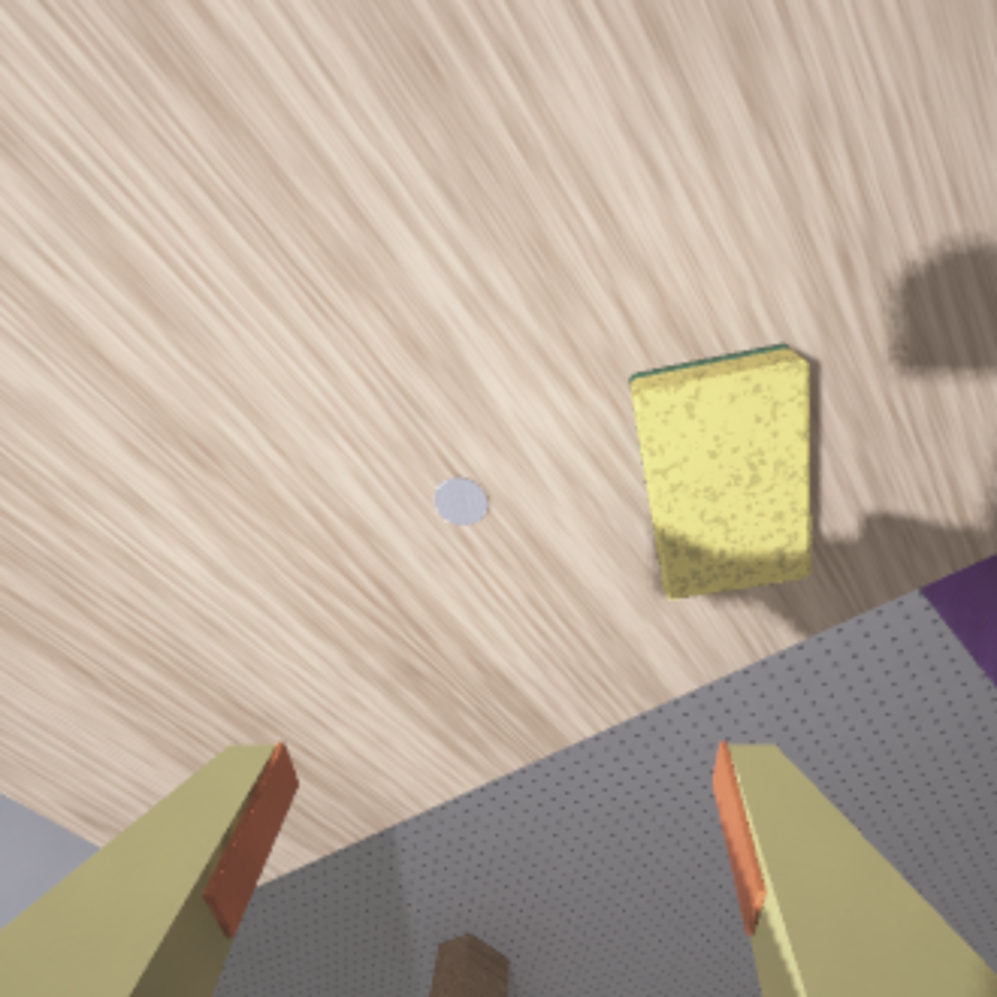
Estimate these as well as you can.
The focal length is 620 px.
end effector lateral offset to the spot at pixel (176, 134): Left 0.114 m
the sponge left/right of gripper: Right
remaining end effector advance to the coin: 0.169 m
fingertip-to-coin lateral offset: Left 0.037 m
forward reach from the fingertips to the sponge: 0.145 m
